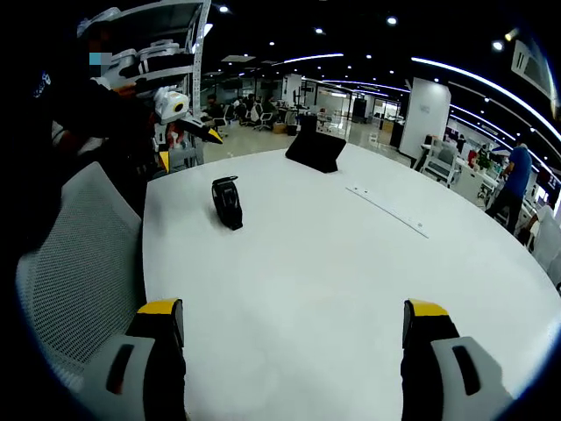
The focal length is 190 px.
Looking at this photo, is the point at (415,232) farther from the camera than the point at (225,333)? Yes.
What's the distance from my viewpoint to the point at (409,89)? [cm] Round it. 339 cm.
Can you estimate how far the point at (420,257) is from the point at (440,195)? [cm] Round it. 52 cm.
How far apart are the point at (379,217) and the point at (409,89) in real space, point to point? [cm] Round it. 551 cm.
